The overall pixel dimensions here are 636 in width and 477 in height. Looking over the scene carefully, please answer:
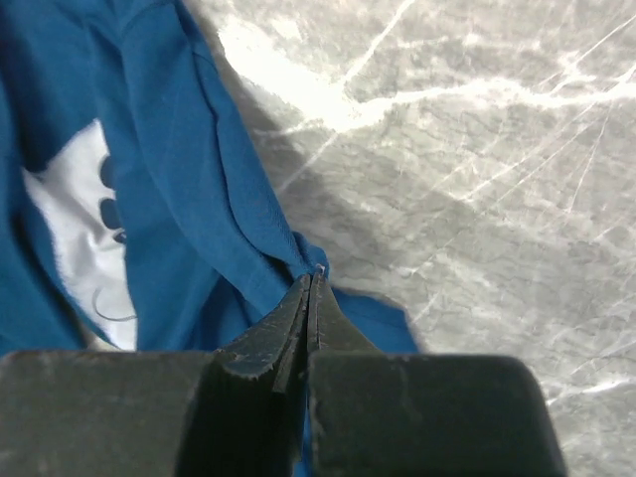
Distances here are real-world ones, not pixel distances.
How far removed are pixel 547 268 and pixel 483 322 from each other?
50mm

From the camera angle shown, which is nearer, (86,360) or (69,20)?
(86,360)

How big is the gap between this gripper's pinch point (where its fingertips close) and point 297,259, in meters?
0.058

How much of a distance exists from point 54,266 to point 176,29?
18.4 cm

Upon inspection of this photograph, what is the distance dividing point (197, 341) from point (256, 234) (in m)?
0.100

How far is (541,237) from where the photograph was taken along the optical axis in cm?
23.4

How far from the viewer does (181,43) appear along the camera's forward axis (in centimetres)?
23.8

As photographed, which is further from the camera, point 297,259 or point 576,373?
point 576,373

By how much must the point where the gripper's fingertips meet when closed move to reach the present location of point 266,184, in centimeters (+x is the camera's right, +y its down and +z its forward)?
(-2.8, -4.8, 6.9)

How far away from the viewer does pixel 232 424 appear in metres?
0.043

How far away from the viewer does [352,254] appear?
0.259 m

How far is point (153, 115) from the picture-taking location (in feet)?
0.766

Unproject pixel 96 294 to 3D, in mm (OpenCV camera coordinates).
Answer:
(-167, 42, 284)

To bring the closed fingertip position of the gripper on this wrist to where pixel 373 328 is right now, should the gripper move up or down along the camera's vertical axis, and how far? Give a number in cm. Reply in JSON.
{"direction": "down", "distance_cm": 4.1}

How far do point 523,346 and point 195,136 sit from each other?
0.784 ft

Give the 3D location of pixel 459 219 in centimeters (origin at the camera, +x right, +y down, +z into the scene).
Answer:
(8.3, -1.1, 24.2)

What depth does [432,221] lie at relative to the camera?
0.246 metres

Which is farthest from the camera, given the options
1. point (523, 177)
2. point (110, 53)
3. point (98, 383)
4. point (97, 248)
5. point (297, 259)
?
point (97, 248)

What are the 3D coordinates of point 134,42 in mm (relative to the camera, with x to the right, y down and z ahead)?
(-117, -118, 236)

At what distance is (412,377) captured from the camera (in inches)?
1.28

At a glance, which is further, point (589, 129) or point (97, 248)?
point (97, 248)

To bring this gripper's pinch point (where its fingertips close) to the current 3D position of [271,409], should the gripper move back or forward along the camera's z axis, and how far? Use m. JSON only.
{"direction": "back", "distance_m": 0.097}

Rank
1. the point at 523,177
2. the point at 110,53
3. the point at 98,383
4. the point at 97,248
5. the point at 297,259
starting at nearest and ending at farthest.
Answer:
1. the point at 98,383
2. the point at 297,259
3. the point at 523,177
4. the point at 110,53
5. the point at 97,248

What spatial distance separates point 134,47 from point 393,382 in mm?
269

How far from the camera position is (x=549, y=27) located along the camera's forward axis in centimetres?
21.7

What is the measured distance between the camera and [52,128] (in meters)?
0.285

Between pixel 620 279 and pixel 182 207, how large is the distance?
0.262 metres
